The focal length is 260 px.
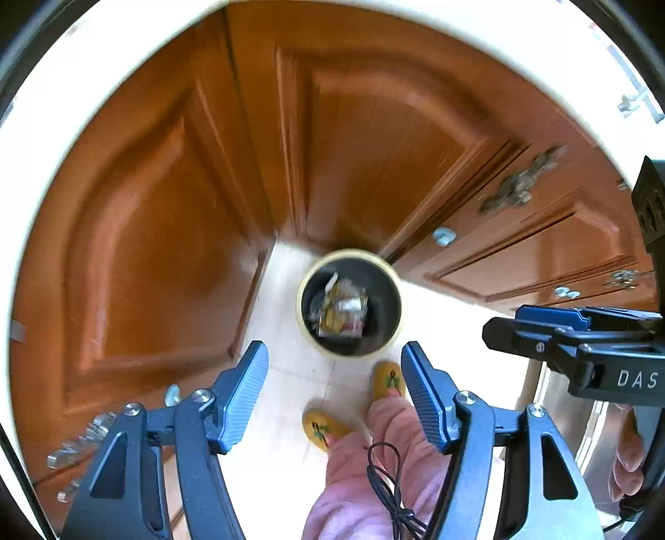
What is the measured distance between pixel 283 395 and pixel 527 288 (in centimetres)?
74.2

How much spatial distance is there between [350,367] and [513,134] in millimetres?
710

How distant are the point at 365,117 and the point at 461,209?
0.603ft

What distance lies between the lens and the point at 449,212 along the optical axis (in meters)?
0.337

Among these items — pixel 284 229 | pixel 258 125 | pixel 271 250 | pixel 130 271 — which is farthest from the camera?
pixel 271 250

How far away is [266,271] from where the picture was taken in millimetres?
761

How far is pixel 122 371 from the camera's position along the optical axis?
0.566 feet

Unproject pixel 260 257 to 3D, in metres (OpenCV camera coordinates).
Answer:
(-0.178, -0.059, 0.631)

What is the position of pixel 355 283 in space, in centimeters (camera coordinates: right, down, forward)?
(6.9, 0.9, 71.9)

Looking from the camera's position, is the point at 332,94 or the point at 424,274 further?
the point at 424,274

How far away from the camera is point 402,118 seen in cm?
21.5

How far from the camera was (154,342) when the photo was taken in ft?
0.758

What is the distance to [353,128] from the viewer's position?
0.255 m

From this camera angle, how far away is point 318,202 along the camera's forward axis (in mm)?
465

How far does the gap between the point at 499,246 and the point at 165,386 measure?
1.916ft

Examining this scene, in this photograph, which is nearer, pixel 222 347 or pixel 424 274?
pixel 222 347

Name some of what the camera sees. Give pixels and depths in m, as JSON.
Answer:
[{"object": "trash", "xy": [342, 308], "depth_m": 0.700}, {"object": "round bin", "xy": [348, 254], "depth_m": 0.568}, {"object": "pale tiled floor", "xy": [287, 470], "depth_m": 0.658}]

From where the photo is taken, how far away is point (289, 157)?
0.345 metres
